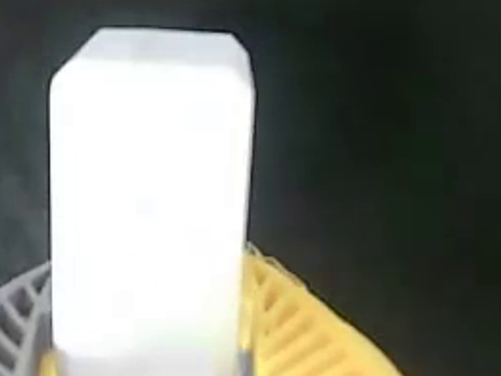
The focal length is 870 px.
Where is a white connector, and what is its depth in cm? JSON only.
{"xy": [149, 222], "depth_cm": 10.1}
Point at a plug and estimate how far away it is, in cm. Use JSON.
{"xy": [149, 164], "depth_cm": 9.8}
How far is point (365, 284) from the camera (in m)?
0.138
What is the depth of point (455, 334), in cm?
13.9
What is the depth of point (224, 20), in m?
0.130
